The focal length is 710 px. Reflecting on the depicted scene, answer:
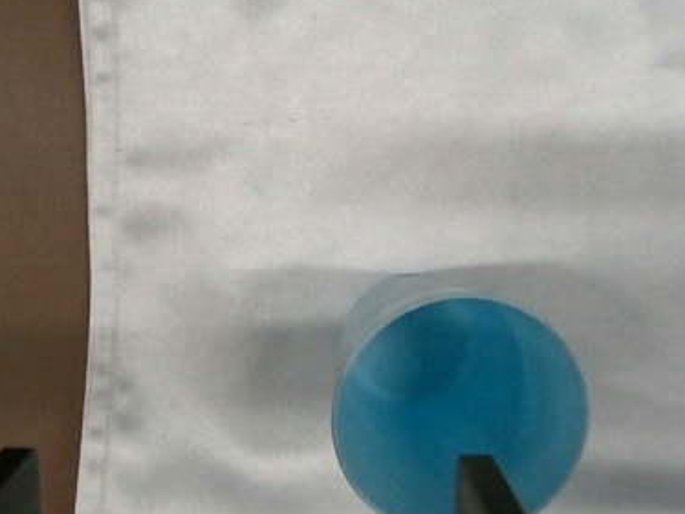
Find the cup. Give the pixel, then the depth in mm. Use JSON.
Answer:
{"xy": [464, 406], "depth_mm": 284}

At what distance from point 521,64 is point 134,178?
0.159m

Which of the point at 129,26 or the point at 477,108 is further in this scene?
the point at 477,108

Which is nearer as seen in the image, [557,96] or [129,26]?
[129,26]

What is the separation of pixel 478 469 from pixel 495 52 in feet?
0.608

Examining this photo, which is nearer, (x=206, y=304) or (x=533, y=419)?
(x=533, y=419)

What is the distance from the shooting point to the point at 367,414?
28.1 cm

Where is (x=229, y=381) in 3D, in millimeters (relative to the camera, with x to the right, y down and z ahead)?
(-46, 50, 287)

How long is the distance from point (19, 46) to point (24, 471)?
18.7cm

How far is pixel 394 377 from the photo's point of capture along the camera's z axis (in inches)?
11.57

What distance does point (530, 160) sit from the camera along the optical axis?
0.287 meters

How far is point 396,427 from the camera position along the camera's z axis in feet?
0.927

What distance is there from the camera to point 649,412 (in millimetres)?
304

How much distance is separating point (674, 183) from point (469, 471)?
199 millimetres

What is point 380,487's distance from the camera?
0.747 ft

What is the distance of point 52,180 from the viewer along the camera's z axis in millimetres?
274

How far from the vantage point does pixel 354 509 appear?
0.967 ft

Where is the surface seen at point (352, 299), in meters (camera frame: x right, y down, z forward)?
(0.004, 0.017, 0.288)
